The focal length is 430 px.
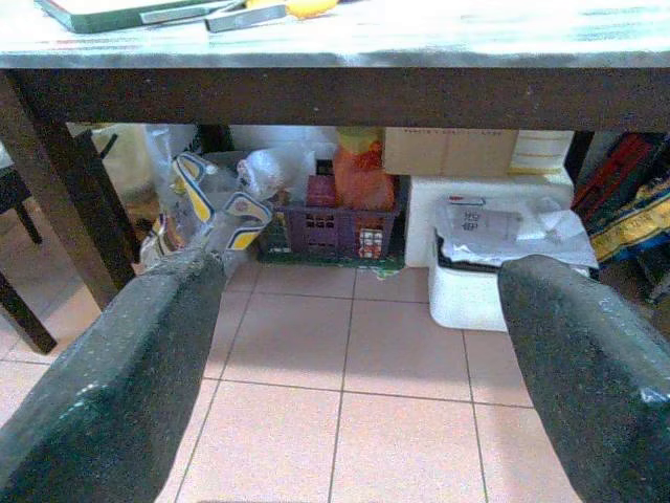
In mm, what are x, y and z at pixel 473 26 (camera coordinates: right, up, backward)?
(152, 243, -466)

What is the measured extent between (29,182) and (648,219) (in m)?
1.084

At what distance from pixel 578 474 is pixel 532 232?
861 millimetres

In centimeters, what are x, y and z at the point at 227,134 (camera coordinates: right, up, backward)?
(-31.4, 32.6, -122.8)

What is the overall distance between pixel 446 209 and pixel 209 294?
2.894ft

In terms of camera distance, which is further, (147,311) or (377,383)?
(377,383)

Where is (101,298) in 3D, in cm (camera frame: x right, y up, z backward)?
(-42.3, -9.2, -76.0)

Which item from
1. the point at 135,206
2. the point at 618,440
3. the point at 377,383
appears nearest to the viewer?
the point at 618,440

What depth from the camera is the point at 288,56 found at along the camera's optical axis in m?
0.423

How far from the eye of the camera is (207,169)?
3.238ft

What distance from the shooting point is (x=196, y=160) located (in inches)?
38.10

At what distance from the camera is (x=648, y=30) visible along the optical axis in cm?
42.6

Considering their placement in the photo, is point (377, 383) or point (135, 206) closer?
point (377, 383)

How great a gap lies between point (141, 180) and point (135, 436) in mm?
1249

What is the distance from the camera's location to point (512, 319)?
98 mm

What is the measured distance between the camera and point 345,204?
1.067 metres

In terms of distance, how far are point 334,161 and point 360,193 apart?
0.105 metres

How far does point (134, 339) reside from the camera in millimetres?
64

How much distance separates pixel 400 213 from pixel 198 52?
2.547 feet

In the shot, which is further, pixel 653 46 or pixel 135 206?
pixel 135 206

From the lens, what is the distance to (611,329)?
0.220 feet

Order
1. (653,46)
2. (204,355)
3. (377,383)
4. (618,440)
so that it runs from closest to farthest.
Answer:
(618,440), (204,355), (653,46), (377,383)

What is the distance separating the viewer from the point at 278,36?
466mm
